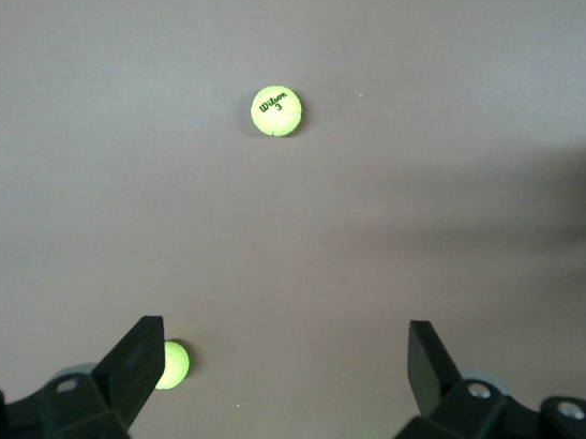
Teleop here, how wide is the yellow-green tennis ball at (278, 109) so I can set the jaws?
6.8 cm
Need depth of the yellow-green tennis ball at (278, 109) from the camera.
55.0 cm
